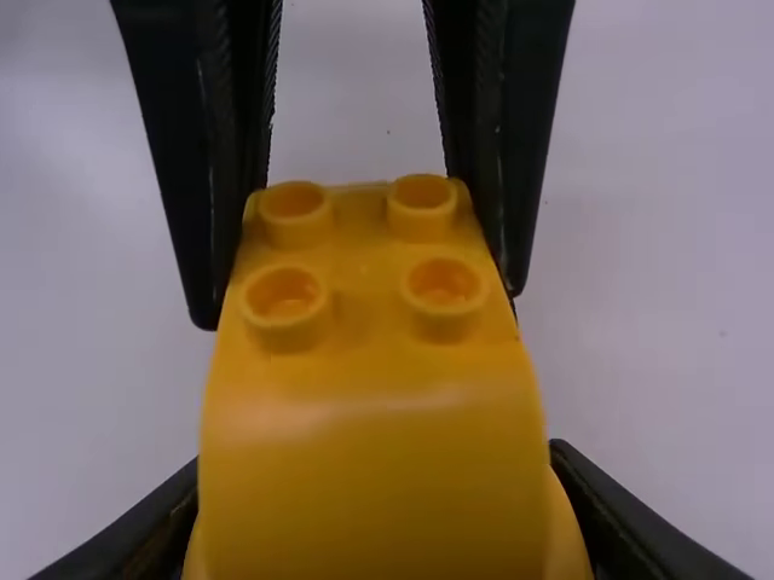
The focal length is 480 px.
Where does the yellow block near (375, 447) sit relative to the end effector, in its frame, along all three axes (meters)?
Left: 0.002 m, up: 0.034 m, back: 0.030 m
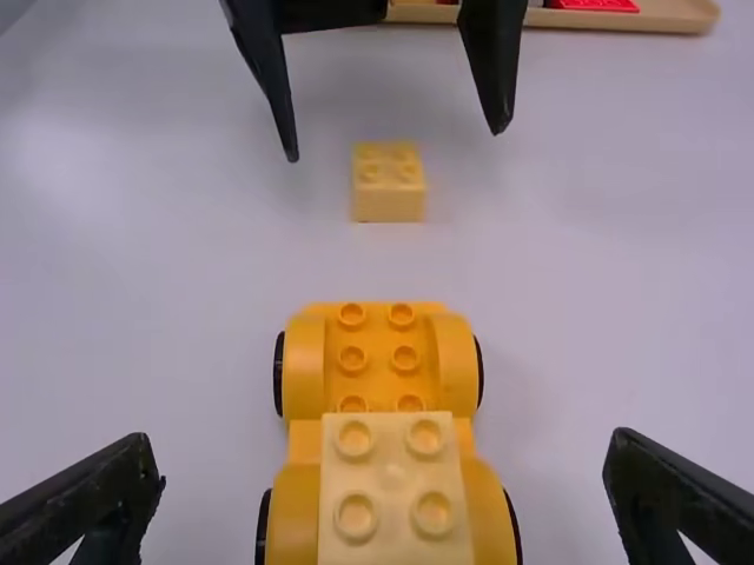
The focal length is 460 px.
Where does the small yellow block near (389, 188) sit relative to the end effector, in its frame, along all three axes (meters)?
Right: 0.003 m, up: 0.024 m, forward: 0.128 m
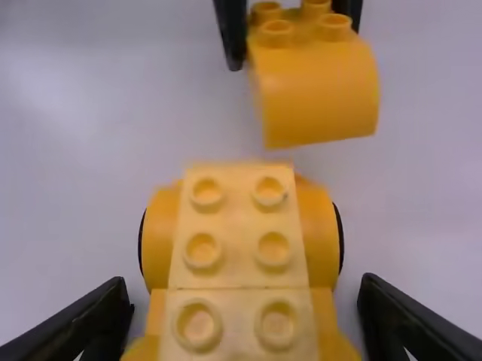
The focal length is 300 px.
Where does the yellow block near (238, 240) sit relative to the end effector, in its frame, along all three axes (meters)?
Left: 0.002 m, up: 0.027 m, back: 0.009 m
